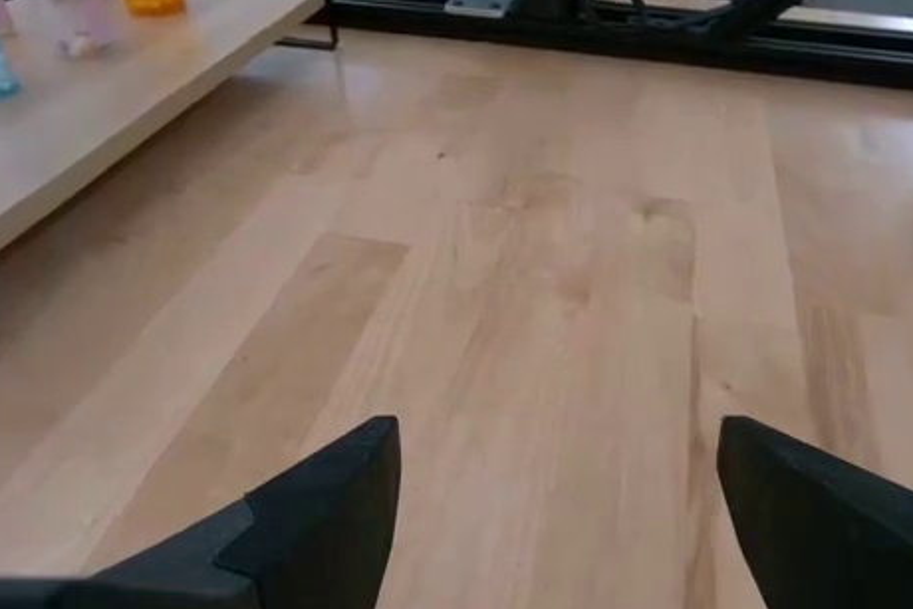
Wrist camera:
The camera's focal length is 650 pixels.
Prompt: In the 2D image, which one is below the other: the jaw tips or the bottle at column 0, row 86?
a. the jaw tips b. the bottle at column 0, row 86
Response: a. the jaw tips

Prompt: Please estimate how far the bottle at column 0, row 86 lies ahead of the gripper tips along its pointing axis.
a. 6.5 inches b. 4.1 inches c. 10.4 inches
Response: c. 10.4 inches

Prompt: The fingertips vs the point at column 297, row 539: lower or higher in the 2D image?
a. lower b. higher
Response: b. higher

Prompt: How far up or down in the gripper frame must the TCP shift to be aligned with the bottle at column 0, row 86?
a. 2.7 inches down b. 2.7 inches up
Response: b. 2.7 inches up

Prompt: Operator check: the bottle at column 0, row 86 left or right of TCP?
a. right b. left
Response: b. left

